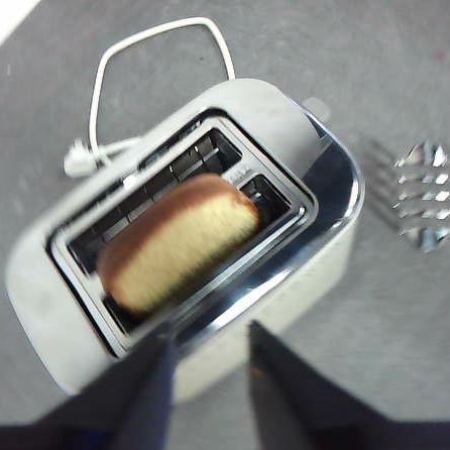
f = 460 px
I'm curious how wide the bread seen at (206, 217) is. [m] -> 0.053
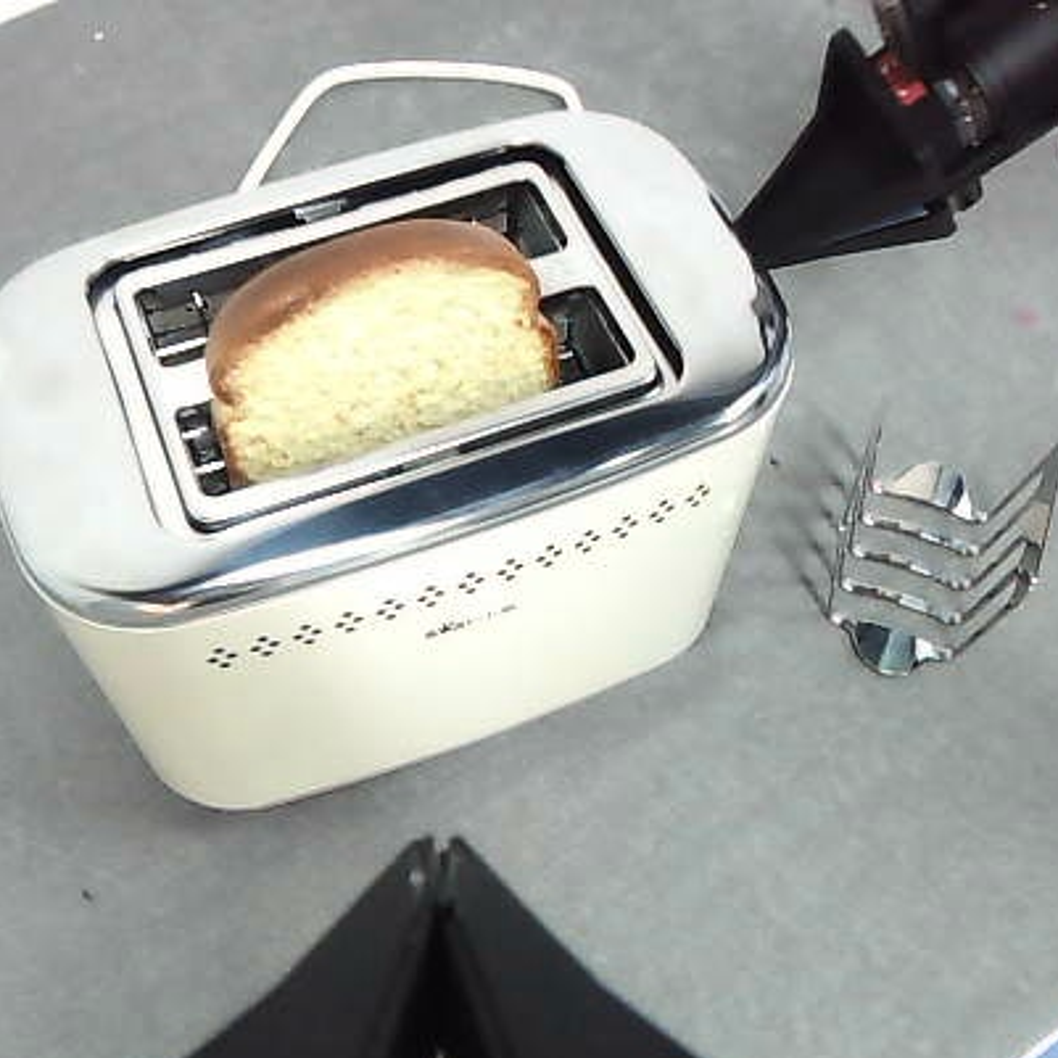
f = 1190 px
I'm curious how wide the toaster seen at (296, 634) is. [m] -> 0.241
